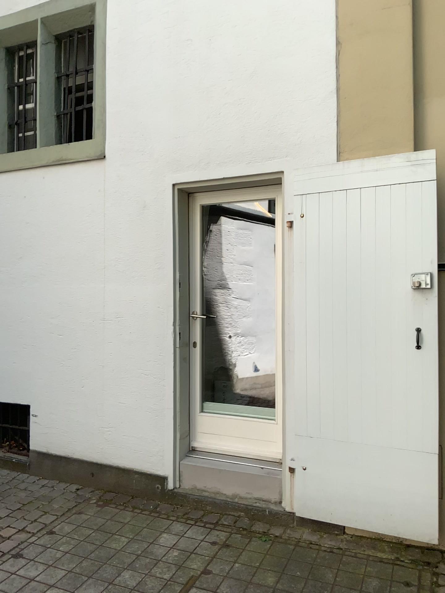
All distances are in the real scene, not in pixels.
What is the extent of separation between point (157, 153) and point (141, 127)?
241 mm

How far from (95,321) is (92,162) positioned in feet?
3.87

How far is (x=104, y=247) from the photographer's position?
11.7 feet

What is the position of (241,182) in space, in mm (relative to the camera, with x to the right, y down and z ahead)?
(113, -715, 3154)

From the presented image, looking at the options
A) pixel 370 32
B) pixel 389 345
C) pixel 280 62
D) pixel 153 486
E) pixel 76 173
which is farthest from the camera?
pixel 76 173

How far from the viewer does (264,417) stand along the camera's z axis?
11.1 ft

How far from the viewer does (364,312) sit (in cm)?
272

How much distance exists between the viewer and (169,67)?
337cm

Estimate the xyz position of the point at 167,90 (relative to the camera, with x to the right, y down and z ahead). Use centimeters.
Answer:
(-39, -140, 338)

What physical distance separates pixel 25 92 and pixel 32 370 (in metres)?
2.35

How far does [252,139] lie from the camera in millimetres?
3104

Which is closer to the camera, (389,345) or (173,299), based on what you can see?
(389,345)

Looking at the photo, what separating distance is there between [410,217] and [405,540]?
1.72 m

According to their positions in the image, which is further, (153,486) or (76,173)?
(76,173)

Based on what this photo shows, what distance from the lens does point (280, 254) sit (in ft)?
10.3

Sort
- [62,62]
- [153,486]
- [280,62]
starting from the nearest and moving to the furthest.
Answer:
[280,62]
[153,486]
[62,62]

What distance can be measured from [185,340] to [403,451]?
150 centimetres

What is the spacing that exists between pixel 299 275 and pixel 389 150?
87cm

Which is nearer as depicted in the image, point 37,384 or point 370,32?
point 370,32

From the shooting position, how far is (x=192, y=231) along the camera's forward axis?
11.3ft

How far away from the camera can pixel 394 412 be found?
2.64m

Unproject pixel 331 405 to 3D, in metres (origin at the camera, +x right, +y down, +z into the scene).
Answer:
(0.61, 0.63, 2.81)

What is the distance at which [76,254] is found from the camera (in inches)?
145
